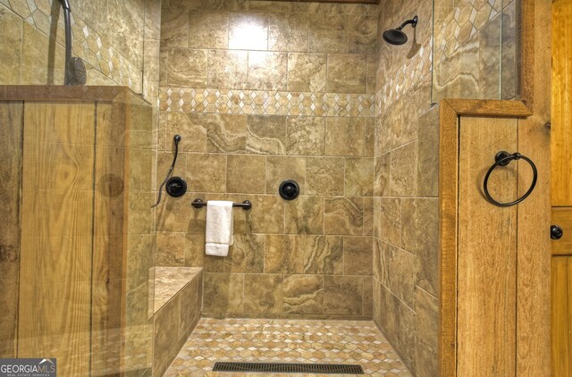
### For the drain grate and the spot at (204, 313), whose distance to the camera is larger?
the spot at (204, 313)

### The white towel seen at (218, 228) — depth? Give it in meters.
2.36 m

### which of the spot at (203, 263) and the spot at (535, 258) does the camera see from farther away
the spot at (203, 263)

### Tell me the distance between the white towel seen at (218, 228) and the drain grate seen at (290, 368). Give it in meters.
0.99 m

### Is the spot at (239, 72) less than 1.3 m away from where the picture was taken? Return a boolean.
false

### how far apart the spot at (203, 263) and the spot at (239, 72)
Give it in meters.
1.38 m

